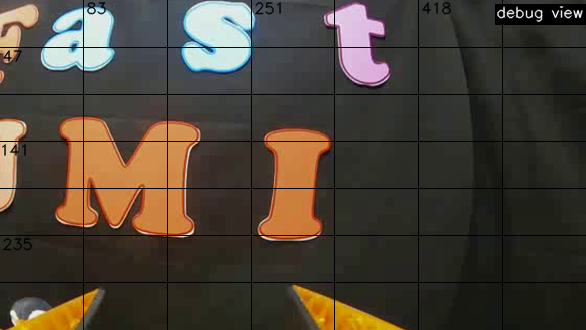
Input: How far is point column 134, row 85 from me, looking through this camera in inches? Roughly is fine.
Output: ~31 inches
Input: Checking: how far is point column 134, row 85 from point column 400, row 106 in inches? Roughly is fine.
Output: ~29 inches
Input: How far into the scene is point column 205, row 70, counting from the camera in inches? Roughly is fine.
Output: ~33 inches
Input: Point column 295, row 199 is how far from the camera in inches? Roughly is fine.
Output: ~34 inches
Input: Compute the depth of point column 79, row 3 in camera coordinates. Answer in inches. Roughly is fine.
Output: ~31 inches
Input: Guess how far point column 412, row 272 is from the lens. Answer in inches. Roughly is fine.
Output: ~36 inches
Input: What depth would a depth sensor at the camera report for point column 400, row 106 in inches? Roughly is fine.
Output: ~37 inches
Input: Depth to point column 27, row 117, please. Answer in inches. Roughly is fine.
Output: ~29 inches
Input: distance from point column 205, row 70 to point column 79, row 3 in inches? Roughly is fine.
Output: ~20 inches
